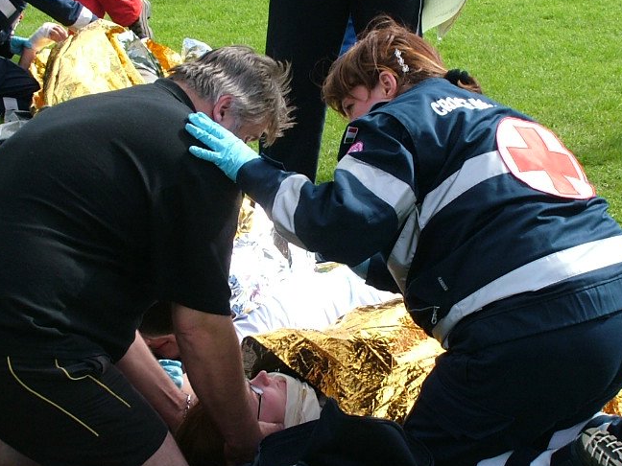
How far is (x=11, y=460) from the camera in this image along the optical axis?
3.30m

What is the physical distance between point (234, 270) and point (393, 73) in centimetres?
127

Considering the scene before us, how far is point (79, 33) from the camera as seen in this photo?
6.18 metres

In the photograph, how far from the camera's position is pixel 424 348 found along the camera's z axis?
153 inches

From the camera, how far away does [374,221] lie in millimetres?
3027

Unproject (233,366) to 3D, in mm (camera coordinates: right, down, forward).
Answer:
(-206, 356, 3187)

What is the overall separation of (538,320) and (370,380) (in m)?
0.81

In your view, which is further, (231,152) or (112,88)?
(112,88)

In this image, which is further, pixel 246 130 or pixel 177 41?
pixel 177 41

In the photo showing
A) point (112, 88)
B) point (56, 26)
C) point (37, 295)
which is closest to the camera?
point (37, 295)

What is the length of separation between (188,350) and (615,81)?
566 centimetres

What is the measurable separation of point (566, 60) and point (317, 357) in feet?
18.1

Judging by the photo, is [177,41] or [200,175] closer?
[200,175]

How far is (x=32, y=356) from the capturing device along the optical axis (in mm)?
2918

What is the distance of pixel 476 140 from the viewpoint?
3.15 metres

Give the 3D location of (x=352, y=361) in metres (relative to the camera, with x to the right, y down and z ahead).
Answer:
(0.13, 0.40, 3.75)

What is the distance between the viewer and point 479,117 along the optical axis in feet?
10.5

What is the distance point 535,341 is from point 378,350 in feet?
2.76

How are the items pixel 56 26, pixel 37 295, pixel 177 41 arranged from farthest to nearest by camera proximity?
pixel 177 41, pixel 56 26, pixel 37 295

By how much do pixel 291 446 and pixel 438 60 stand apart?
46.1 inches

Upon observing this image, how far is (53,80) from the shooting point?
5818mm

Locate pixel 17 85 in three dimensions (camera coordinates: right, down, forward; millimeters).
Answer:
(-1710, -857, 7055)

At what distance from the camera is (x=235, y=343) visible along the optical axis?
3.16 m
